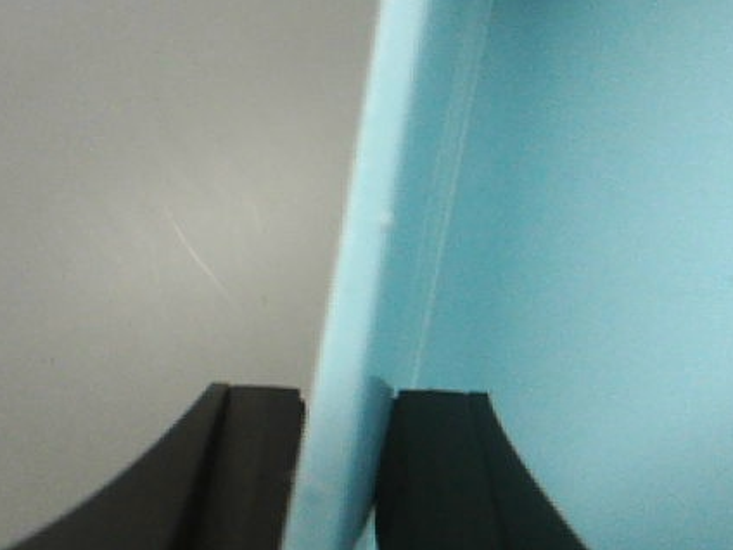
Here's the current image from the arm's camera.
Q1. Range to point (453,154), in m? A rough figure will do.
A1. 0.20 metres, roughly.

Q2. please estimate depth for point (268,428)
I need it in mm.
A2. The depth is 104 millimetres.

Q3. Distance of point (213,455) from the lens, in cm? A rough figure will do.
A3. I'd estimate 10 centimetres.

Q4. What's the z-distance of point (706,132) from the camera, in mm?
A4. That's 200 millimetres.

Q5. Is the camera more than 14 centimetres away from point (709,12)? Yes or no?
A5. Yes.

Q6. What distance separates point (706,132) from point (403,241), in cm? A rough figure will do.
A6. Straight line: 10 centimetres.

